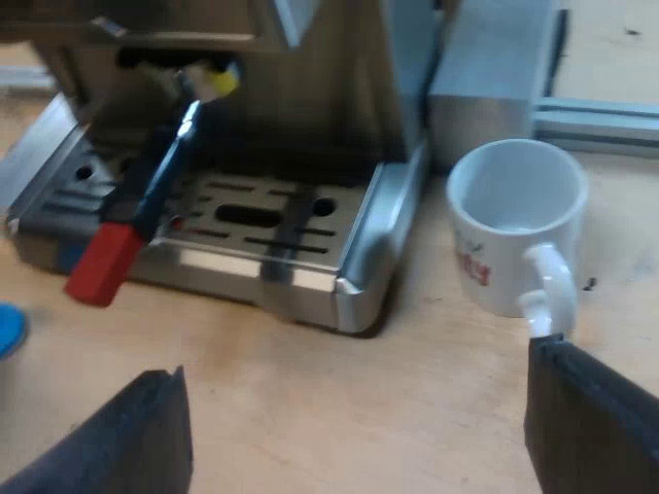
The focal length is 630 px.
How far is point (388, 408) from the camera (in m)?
0.420
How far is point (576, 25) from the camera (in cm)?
62.1
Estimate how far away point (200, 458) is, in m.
0.424
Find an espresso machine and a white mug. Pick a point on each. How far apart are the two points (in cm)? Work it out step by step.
Espresso machine: pixel (284, 218), depth ≈ 46.3 cm
White mug: pixel (516, 190), depth ≈ 44.1 cm
Difference in the image plane ≈ 16.5 cm
Depth difference = 46.3 − 44.1 = 2.2 cm
Distance = √(difference in the image plane² + depth difference²) = √(16.5² + 2.2²) = 16.6 cm
